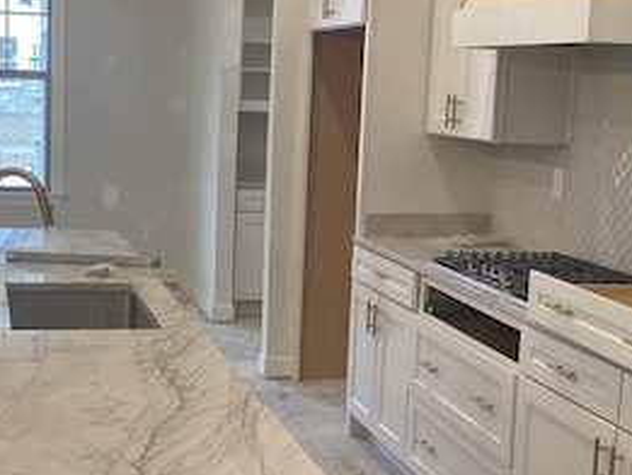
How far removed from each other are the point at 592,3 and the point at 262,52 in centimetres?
442

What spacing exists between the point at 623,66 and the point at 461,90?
74cm

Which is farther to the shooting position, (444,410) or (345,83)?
(345,83)

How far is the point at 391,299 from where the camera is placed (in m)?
4.36

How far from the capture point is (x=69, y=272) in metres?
3.34

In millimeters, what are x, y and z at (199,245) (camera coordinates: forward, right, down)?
(7637, -784, 57)

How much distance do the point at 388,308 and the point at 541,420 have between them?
1.25 meters

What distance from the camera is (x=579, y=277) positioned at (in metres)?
3.59

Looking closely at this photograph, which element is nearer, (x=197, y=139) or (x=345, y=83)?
(x=345, y=83)

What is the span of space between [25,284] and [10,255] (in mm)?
484

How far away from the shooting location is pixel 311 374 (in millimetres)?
5845

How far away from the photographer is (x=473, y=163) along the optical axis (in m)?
4.83

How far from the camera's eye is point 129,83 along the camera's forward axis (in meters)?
7.97

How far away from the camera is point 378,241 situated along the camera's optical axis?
4554 mm

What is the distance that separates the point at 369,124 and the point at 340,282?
132 cm

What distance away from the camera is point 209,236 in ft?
24.0

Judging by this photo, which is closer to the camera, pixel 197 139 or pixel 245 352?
pixel 245 352

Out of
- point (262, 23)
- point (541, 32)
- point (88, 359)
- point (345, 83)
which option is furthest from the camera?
point (262, 23)

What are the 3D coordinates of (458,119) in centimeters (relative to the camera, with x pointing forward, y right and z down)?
(443, 54, -45)

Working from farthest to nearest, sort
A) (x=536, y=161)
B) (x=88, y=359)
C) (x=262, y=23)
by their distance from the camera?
(x=262, y=23) → (x=536, y=161) → (x=88, y=359)

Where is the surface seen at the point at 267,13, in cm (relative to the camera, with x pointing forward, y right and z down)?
(728, -31, -142)

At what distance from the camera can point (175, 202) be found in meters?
8.18

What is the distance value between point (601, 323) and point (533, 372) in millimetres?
435
